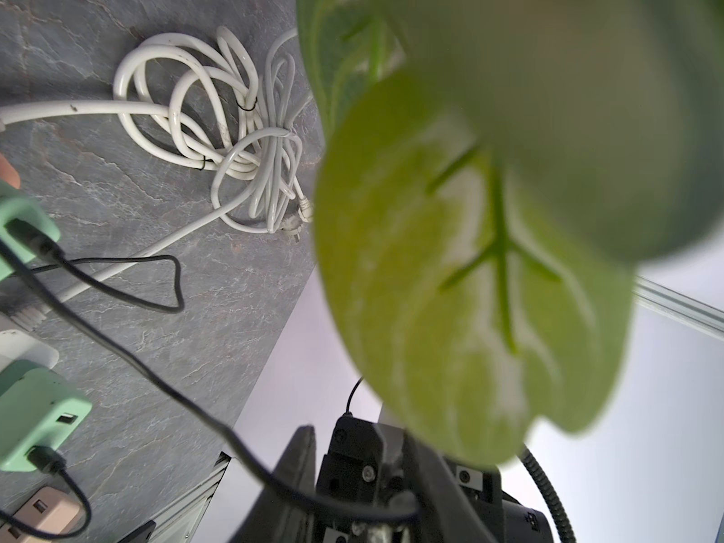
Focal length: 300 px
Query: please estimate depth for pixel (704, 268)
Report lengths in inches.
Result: 22.2 inches.
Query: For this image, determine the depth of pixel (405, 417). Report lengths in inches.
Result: 3.0 inches.
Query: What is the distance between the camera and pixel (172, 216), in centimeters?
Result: 27.8 centimeters.
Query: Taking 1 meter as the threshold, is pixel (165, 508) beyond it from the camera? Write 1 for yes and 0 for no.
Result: 0
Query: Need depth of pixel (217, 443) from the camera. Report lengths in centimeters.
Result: 59.8 centimeters.
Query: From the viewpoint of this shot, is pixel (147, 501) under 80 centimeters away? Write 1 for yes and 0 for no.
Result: 1
